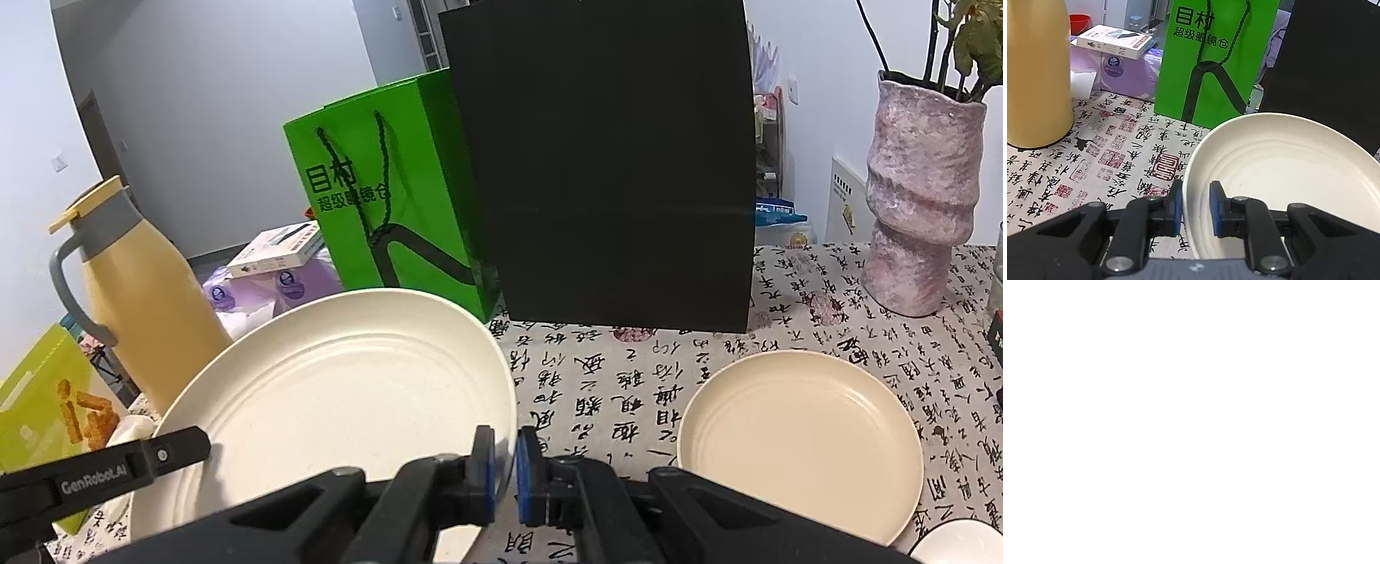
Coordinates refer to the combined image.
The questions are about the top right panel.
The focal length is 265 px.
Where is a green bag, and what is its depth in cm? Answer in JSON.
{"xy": [1217, 52], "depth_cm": 45.6}
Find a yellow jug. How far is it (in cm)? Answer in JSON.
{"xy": [1028, 55], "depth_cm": 29.7}
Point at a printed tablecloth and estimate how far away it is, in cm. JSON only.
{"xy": [1058, 187], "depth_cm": 33.5}
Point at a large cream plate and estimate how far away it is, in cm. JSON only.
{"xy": [1290, 172], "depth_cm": 21.0}
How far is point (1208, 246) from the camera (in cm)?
14.1
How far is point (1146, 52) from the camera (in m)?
0.532
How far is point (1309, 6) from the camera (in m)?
0.386
